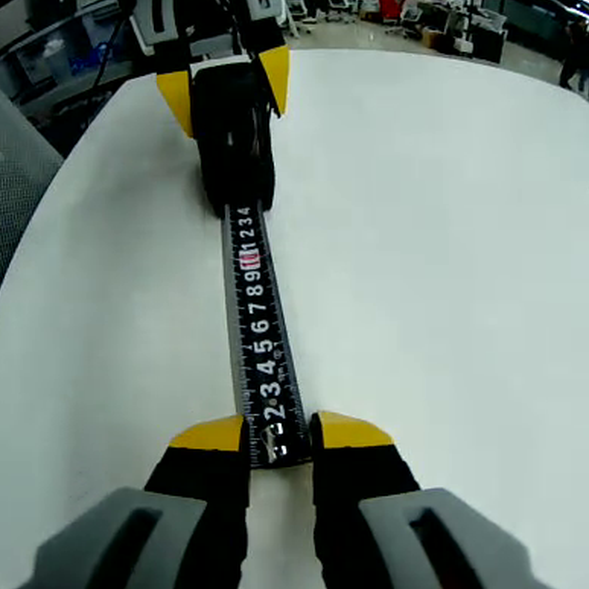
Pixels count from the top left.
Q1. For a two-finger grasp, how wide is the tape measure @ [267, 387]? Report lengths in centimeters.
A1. I'd say 2.4 centimetres.

